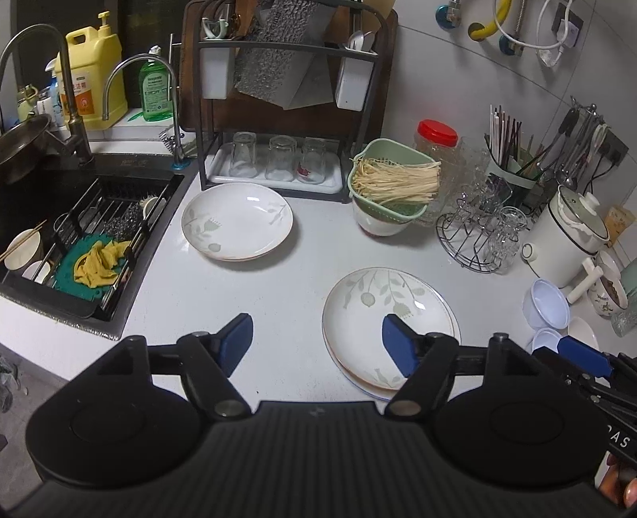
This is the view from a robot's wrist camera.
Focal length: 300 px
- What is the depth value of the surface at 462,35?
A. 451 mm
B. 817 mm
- A
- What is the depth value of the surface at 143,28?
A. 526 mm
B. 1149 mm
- A
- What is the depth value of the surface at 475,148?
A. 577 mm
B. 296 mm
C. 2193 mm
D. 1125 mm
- A
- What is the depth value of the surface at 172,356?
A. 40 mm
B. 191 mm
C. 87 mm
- C
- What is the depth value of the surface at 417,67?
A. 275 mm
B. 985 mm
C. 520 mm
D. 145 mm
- C
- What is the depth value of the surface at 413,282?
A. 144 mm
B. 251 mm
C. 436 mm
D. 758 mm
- C
